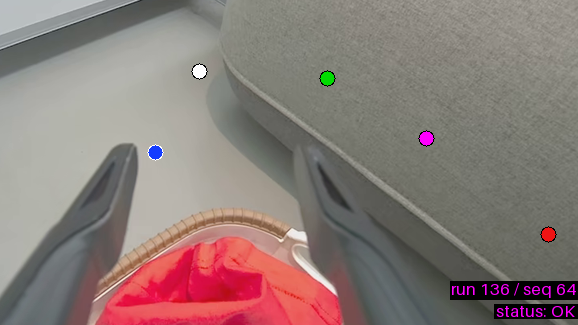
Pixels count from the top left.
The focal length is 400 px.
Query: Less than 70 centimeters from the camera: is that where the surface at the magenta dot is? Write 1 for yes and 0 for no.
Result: 1
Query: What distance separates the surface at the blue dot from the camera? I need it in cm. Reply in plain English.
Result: Close to 47.4 centimeters.
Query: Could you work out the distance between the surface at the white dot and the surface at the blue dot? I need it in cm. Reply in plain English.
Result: I get 18.0 centimeters.
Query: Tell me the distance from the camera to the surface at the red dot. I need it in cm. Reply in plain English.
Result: The camera is 33.6 centimeters from the surface at the red dot.
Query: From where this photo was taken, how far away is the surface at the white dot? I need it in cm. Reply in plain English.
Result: 59.4 centimeters or so.
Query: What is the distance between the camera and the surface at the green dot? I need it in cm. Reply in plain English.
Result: That's 37.2 centimeters.
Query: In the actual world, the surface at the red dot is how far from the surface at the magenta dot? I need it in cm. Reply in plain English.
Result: approx 11.1 centimeters
